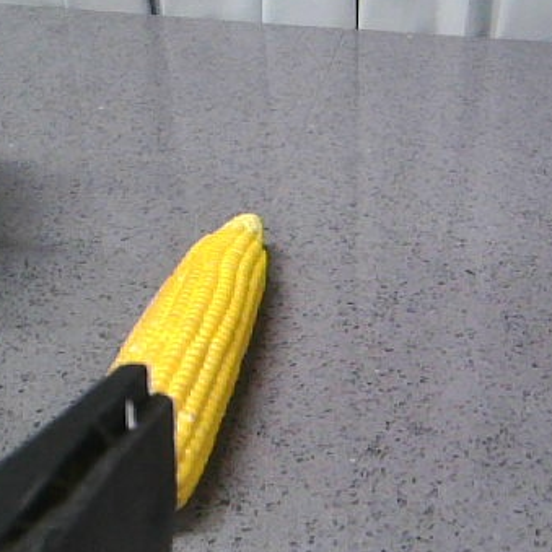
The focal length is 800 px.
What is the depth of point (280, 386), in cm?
37.0
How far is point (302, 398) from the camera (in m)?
0.36
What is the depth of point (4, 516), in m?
0.08
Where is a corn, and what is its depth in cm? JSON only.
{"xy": [192, 334], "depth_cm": 33.1}
